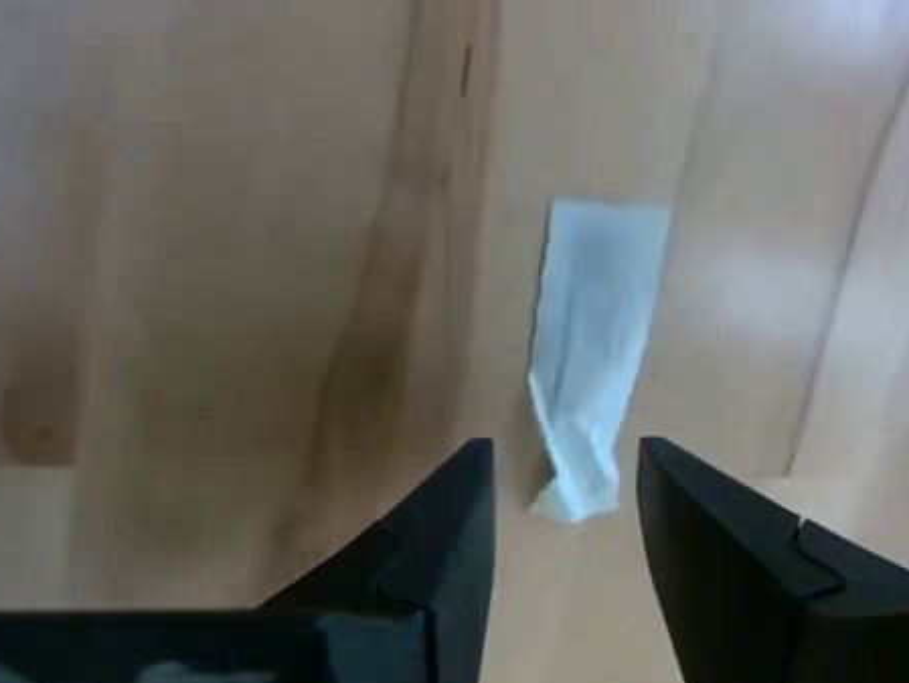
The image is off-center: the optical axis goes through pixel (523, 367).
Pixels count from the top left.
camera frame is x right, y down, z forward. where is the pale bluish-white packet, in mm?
(13, -3, 122)
